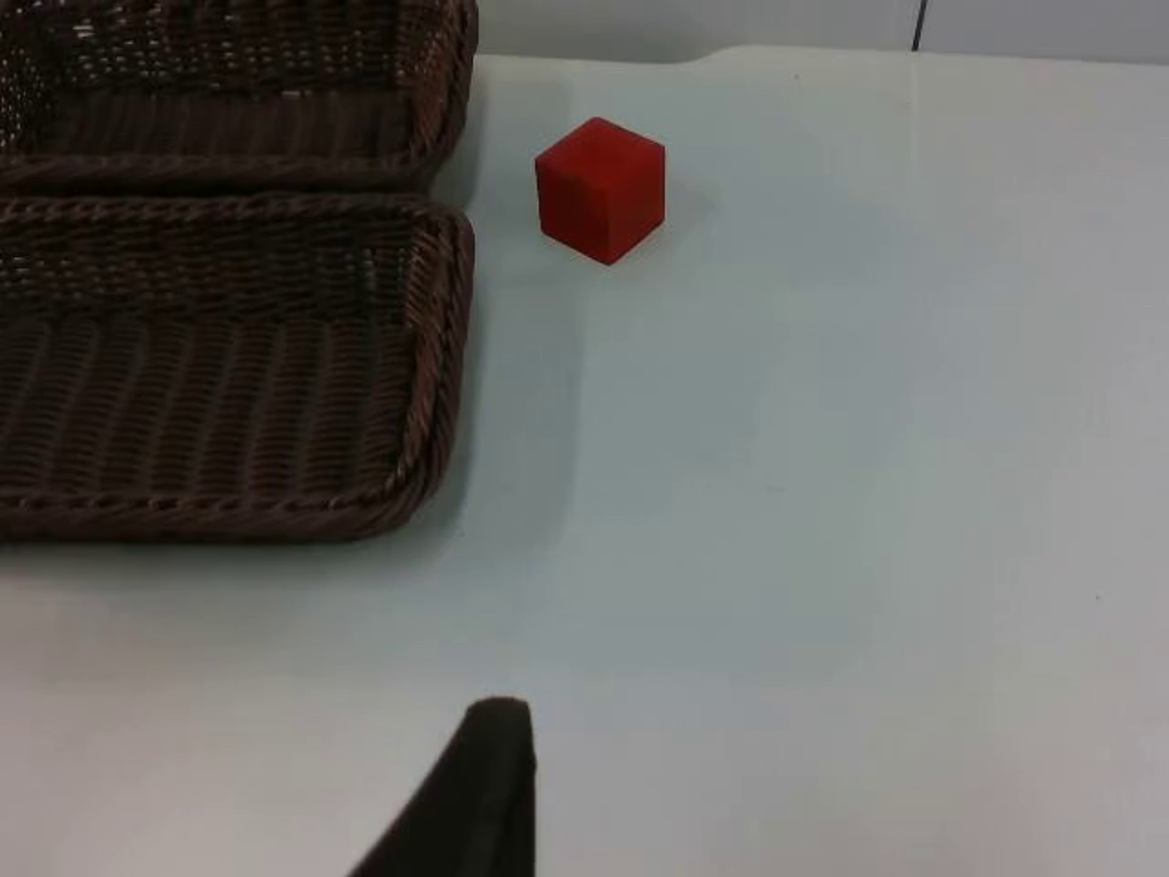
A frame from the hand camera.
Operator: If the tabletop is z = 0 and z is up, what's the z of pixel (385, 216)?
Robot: 62 mm
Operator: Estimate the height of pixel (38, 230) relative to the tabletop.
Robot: 55 mm
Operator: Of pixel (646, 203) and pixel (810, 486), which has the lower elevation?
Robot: Pixel (810, 486)
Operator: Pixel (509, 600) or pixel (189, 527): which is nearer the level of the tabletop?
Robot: Pixel (509, 600)
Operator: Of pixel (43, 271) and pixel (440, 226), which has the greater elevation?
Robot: Pixel (440, 226)
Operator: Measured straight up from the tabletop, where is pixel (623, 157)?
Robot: 49 mm
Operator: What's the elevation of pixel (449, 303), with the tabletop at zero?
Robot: 64 mm
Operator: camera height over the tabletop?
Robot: 385 mm
